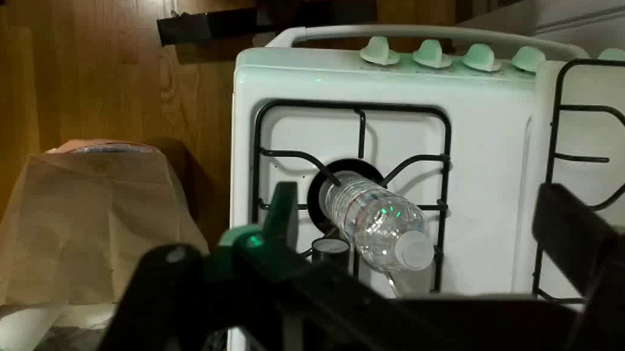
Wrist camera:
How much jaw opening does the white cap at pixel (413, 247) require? About 2.9 centimetres.
